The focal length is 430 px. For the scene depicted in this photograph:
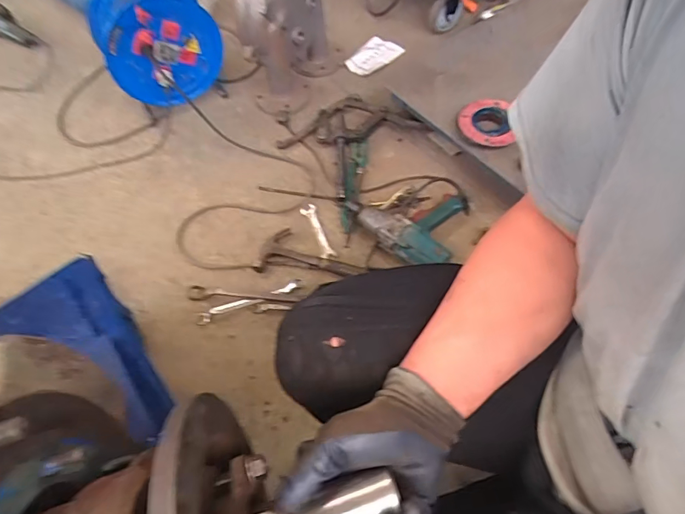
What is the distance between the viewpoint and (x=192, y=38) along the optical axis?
1.148 m

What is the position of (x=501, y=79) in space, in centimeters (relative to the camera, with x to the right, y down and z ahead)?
(44.0, -49.2, 119.4)

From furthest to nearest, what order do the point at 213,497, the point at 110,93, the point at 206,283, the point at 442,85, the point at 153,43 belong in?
the point at 110,93 > the point at 442,85 > the point at 153,43 > the point at 206,283 > the point at 213,497

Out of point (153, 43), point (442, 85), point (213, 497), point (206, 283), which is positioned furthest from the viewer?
point (442, 85)

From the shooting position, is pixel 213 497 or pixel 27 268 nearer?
pixel 213 497

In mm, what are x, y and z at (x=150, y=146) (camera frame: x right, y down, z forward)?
(-549, -316, 1233)

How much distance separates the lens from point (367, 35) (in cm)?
149.4

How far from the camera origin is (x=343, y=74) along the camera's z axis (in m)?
1.390

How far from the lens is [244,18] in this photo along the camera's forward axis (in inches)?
43.89

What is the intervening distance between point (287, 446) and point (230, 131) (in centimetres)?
85.3

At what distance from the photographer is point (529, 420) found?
0.442 m

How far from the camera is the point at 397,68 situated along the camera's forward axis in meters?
1.372

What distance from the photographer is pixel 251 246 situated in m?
1.057

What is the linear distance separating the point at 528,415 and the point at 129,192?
110.7 cm

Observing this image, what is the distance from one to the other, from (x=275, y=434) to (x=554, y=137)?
71.1 centimetres

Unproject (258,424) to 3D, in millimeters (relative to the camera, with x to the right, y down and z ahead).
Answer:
(-162, 323, 827)

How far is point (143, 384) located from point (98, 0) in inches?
40.61

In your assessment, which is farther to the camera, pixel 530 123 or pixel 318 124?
pixel 318 124

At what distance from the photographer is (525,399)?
449 millimetres

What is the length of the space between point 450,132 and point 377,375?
3.072 ft

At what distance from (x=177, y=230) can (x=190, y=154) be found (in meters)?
0.263

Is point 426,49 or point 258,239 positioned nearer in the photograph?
point 258,239

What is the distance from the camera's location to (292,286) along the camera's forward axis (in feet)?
3.193
